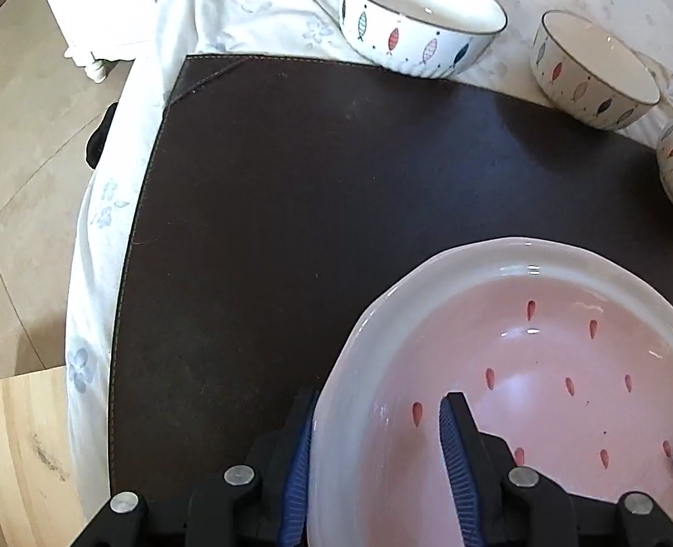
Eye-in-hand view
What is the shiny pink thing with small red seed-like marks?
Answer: It is a pink dish with a wavy, pale rim.
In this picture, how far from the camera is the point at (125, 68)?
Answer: about 780 mm
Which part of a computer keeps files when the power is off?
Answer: The storage drive
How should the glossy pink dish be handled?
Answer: Gently, with a secure grip on the rim
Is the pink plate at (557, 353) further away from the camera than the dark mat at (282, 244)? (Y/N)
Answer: N
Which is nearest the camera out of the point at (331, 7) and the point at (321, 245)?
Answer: the point at (321, 245)
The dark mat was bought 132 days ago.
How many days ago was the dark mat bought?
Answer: 132 days ago
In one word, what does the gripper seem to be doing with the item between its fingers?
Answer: Grasping
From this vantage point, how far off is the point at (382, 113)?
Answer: about 226 mm
